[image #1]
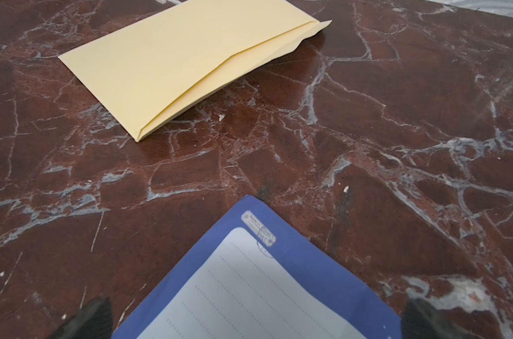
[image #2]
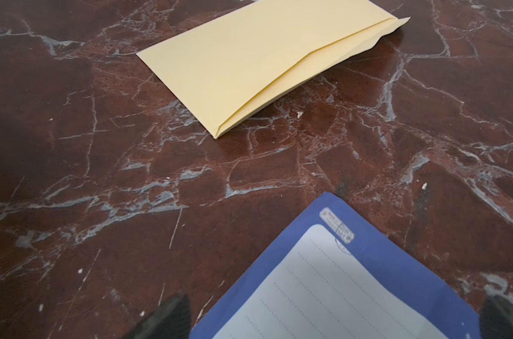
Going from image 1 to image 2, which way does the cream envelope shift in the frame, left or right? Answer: right
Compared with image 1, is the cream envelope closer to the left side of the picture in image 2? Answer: no
